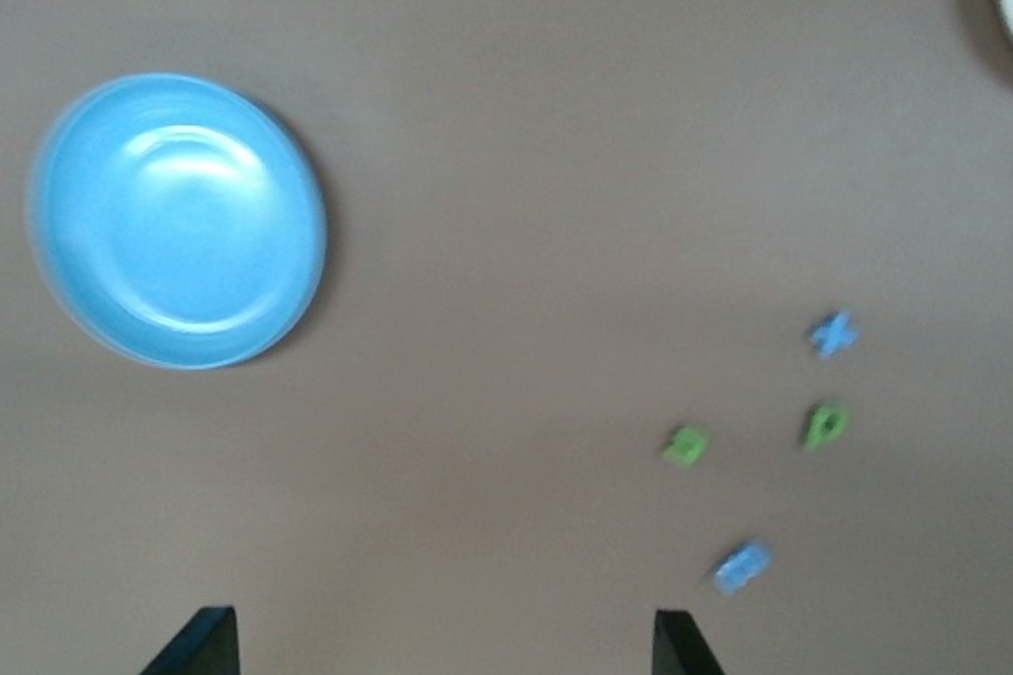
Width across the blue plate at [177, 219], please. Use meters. 0.208m
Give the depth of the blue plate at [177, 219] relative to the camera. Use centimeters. 50.1cm
